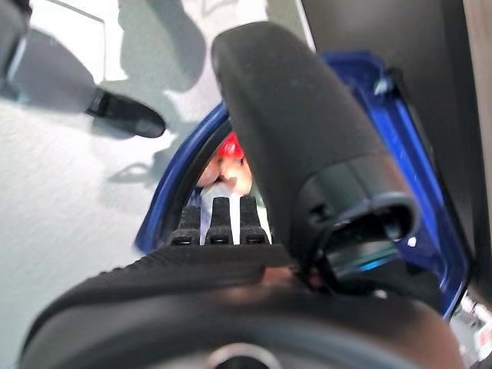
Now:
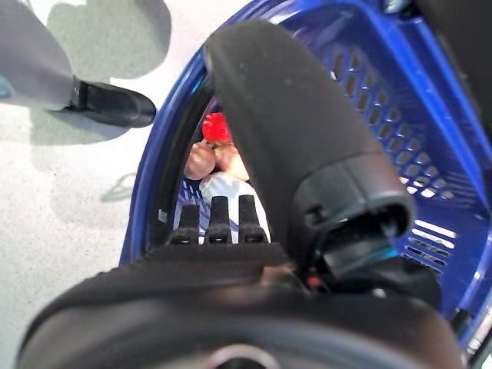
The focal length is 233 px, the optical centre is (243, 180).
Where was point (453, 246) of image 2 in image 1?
hidden
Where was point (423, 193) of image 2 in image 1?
hidden
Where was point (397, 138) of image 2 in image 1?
hidden
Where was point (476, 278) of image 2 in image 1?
hidden
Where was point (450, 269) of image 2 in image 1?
hidden
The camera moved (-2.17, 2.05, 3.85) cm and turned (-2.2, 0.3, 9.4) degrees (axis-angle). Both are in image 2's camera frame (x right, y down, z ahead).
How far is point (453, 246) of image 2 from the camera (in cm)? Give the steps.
Same point in image 1: hidden, so can't triangulate
Depth by eye ≈ 30.6 cm
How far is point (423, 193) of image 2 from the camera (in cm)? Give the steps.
Same point in image 1: hidden, so can't triangulate
Depth by eye ≈ 31.6 cm
